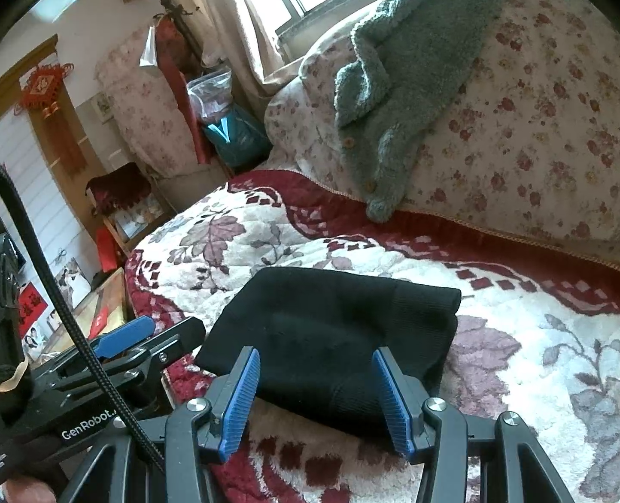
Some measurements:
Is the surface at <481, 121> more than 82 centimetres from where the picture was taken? no
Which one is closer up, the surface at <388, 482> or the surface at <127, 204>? the surface at <388, 482>
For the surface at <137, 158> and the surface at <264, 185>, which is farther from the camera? the surface at <137, 158>
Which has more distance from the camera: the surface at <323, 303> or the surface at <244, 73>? the surface at <244, 73>
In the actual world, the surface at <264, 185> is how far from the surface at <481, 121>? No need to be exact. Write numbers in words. fifty-one centimetres
